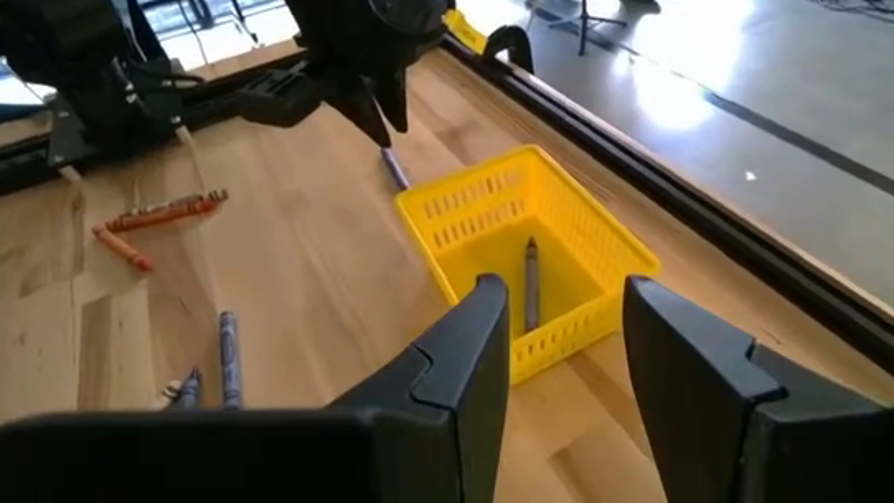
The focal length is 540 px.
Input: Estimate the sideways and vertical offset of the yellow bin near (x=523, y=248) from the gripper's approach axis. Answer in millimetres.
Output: Left by 11 mm; down by 113 mm
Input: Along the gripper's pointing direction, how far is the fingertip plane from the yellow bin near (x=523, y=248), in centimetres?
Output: 26.4 cm
